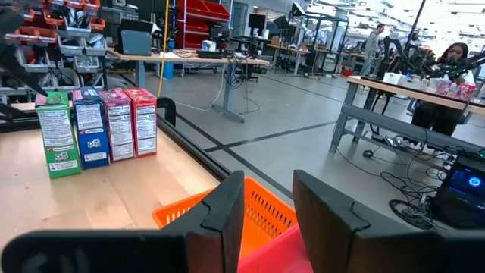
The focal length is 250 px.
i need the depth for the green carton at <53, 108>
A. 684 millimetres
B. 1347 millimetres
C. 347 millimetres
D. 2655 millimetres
C. 347 millimetres
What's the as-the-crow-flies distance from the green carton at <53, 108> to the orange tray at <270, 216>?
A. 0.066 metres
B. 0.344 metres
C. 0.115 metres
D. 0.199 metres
B. 0.344 metres
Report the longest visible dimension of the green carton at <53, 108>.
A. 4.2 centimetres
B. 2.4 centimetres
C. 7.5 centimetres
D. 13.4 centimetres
D. 13.4 centimetres
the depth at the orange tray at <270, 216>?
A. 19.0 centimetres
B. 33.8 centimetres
B. 33.8 centimetres
